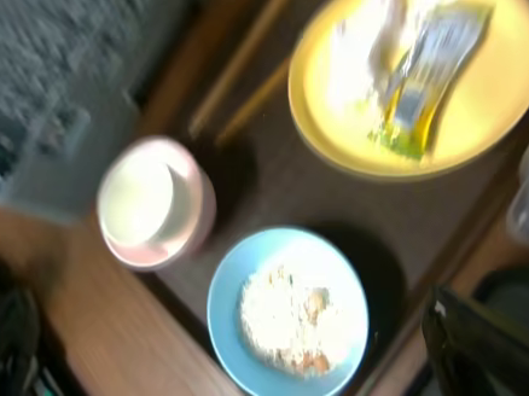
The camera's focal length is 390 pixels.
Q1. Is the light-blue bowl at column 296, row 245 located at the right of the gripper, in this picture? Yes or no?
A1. yes

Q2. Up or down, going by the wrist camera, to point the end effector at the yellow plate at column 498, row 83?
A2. up

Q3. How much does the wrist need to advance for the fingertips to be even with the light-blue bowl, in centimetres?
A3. 18.8 cm

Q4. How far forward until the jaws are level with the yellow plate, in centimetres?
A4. 21.4 cm

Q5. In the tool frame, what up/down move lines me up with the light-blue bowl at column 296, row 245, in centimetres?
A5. 10.7 cm down

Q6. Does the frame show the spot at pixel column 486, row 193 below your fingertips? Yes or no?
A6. no

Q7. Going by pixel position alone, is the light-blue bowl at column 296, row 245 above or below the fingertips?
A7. above

